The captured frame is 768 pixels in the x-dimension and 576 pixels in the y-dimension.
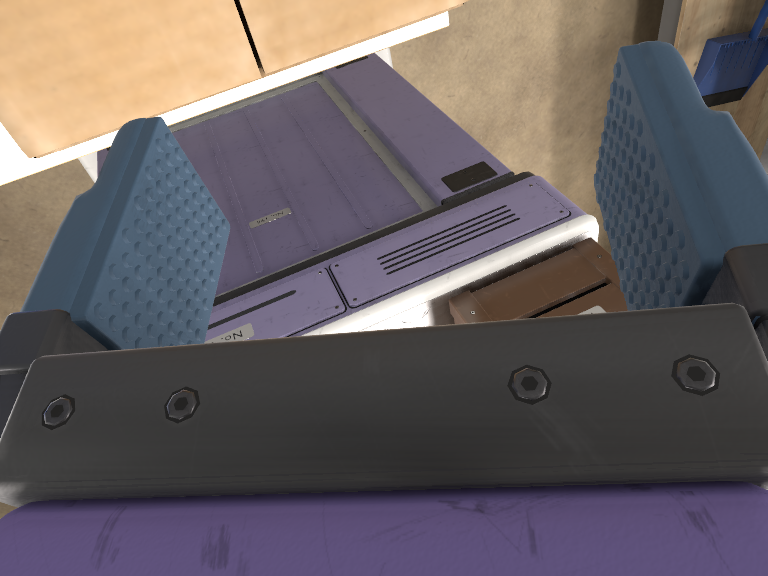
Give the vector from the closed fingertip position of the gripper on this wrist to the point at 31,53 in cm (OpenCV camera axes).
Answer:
(-12.1, -4.8, 5.8)

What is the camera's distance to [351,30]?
0.221 metres

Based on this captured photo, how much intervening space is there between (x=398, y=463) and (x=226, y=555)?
2.0 cm

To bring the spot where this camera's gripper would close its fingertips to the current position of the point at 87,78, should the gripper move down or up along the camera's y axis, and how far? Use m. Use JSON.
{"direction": "up", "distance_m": 0.043}

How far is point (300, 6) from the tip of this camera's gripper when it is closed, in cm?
11.5

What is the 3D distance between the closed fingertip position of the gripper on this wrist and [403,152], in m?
0.788

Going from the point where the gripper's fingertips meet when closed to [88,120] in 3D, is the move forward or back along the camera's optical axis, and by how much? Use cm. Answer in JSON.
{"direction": "forward", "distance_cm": 7.7}

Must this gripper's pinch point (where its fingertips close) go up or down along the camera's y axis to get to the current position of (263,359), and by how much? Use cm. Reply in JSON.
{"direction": "down", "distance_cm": 4.1}

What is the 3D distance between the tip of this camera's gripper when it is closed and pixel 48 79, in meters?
0.142

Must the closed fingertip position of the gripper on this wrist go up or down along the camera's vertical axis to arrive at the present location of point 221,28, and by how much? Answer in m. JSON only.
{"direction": "up", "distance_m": 0.064}

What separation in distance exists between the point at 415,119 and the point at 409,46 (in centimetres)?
61.4

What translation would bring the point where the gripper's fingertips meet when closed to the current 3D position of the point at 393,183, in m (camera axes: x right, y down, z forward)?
(0.014, -0.136, 0.749)

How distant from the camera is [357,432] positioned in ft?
0.208

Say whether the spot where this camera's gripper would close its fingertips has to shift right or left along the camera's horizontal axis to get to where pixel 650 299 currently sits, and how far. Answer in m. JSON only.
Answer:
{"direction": "right", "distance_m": 0.046}

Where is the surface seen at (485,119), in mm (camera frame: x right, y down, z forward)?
(317, -526, 1703)

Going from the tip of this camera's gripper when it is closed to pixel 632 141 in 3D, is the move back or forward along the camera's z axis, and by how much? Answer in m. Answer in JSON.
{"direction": "back", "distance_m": 0.028}

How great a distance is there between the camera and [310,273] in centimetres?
72.1

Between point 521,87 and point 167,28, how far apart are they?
5.420ft

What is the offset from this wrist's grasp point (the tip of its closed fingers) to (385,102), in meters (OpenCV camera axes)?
(0.001, -0.316, 0.896)

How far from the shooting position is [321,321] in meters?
0.661
